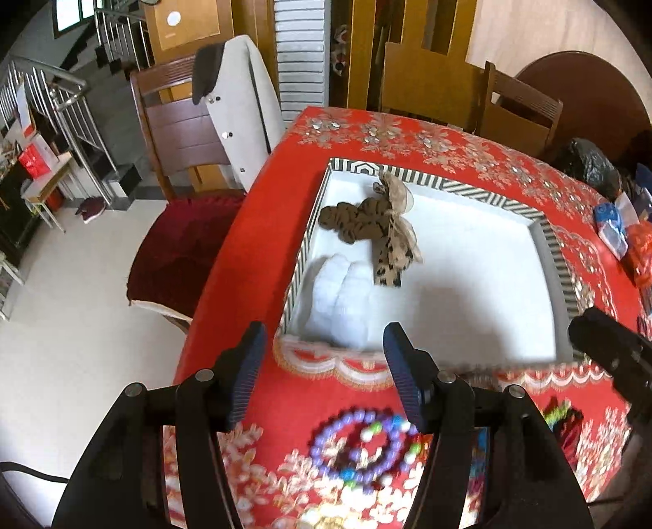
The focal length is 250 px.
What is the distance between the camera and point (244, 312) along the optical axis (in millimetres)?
227

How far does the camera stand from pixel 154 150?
64.3cm

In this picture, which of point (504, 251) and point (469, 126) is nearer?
point (504, 251)

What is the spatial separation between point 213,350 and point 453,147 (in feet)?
1.65

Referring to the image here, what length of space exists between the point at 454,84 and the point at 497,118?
0.19 metres

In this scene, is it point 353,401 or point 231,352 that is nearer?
point 231,352

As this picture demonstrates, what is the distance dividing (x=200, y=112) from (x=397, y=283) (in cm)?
74.3

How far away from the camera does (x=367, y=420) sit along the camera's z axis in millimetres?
170

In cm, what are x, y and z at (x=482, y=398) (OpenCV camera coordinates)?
(5.4, 4.6, 6.6)

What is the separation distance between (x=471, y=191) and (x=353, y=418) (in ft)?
0.98

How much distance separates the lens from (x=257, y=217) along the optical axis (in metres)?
0.29

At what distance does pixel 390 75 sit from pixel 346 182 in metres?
0.71

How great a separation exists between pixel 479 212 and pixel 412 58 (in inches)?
28.31

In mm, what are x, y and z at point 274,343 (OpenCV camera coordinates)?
(-45, 69, 212)

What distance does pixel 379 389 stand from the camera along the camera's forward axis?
191 millimetres

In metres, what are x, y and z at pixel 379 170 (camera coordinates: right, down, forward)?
(0.068, -0.118, 0.298)

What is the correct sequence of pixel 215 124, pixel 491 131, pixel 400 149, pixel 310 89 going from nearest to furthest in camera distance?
pixel 400 149 < pixel 215 124 < pixel 491 131 < pixel 310 89

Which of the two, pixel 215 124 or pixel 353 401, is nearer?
pixel 353 401

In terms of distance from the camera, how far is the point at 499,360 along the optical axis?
7.74 inches

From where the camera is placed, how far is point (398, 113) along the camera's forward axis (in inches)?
32.06

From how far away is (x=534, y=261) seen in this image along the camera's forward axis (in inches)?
10.36

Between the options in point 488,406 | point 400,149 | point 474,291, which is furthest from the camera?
point 400,149

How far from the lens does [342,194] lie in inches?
12.16
